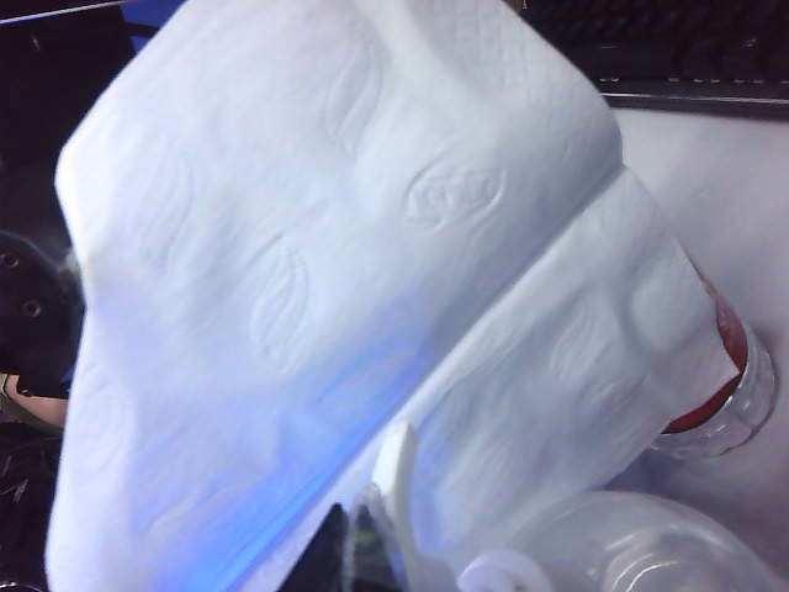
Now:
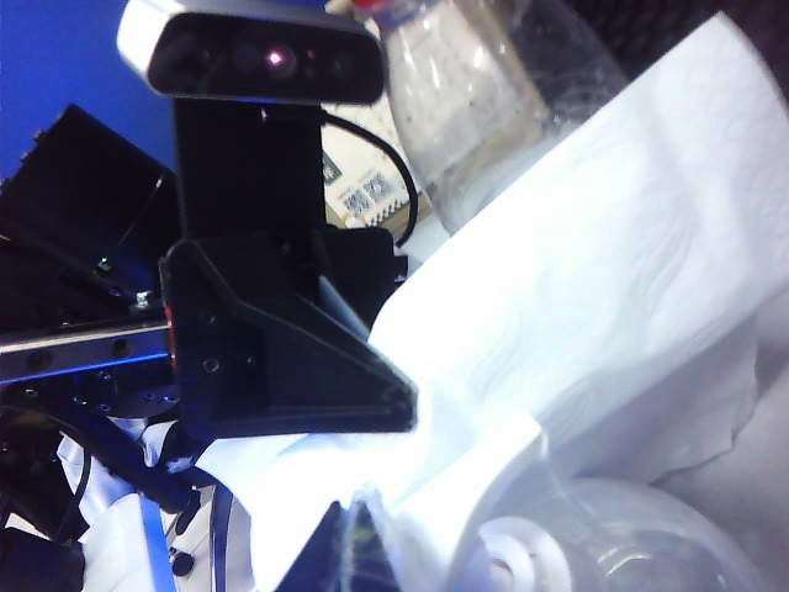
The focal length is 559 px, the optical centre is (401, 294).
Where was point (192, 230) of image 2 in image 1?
moved
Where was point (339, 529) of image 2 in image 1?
on the gripper
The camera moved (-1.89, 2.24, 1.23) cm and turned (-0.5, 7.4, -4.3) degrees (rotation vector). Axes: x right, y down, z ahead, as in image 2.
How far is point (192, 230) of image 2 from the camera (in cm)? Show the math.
Match in image 1: it moved, so can't triangulate
Estimated depth ≈ 14.6 cm
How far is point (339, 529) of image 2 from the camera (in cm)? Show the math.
Match in image 1: it moves with the camera, so can't triangulate
Estimated depth ≈ 8.6 cm
